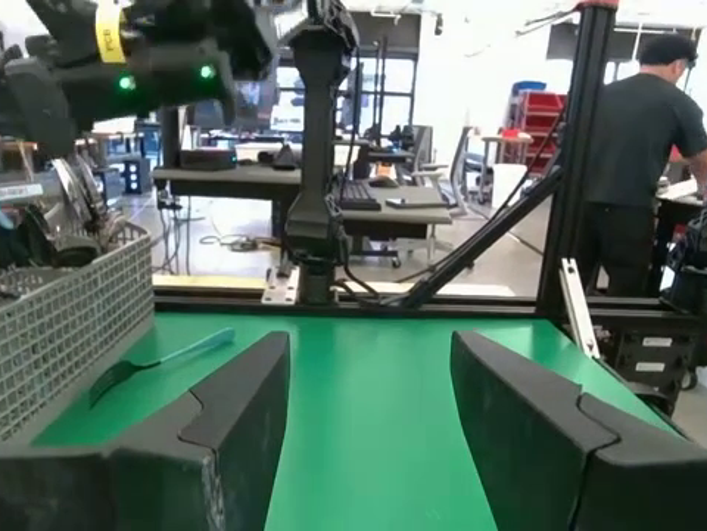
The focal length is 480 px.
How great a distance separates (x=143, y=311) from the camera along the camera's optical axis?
618mm

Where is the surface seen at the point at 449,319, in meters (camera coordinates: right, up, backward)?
(0.145, -0.082, -0.730)

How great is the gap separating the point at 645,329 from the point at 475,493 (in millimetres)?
516

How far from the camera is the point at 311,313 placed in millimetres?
713

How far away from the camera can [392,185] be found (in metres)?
1.646

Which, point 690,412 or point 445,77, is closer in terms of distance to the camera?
point 690,412

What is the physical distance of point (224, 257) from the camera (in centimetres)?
351.2

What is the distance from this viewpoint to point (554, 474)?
0.223 feet

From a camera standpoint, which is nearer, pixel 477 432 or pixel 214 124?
pixel 477 432

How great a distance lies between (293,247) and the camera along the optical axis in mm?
707

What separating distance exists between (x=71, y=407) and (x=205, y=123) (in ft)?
3.111

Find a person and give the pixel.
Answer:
(634, 148)

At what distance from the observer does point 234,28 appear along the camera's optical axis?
0.383 m

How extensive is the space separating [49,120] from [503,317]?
0.640 m

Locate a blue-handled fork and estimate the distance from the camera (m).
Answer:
(162, 362), 0.549 m

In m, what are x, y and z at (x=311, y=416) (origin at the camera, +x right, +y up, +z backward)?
(-0.042, -0.150, -0.472)

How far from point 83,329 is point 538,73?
498.3 centimetres

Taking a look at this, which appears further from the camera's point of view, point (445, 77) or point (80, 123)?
point (445, 77)

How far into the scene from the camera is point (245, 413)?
6.6cm
